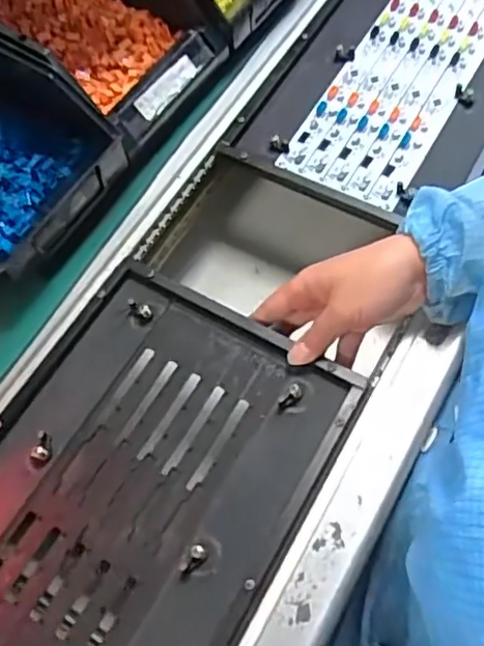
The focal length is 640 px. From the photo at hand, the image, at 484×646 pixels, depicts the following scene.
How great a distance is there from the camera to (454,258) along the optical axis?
0.44 meters

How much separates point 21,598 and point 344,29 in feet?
1.95

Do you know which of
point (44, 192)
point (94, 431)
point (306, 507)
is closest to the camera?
point (306, 507)

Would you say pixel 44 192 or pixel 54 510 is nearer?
pixel 54 510

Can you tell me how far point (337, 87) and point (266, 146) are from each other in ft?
0.33

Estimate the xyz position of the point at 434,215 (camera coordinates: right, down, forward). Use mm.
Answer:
(136, -76, 437)

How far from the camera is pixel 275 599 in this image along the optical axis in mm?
418

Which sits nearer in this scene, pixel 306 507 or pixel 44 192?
pixel 306 507

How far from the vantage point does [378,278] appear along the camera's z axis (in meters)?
0.45

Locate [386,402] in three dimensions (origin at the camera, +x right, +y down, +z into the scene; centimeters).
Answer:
(10.8, 5.9, 46.8)

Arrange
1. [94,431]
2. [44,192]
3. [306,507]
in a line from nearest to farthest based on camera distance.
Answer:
[306,507] → [94,431] → [44,192]

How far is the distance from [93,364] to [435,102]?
1.308 feet

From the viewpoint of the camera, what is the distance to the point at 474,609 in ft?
0.87

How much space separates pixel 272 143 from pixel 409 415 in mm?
285

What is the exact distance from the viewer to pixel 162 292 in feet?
1.75

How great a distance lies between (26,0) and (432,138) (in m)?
0.43

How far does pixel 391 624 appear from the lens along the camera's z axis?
1.538 ft

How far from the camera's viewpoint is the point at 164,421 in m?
0.49

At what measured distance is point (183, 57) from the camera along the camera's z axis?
0.58 meters

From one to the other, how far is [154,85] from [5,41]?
122 millimetres

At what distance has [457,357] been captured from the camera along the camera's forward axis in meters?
0.47

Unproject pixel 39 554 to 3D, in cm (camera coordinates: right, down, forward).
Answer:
(-13.9, 16.1, 46.6)
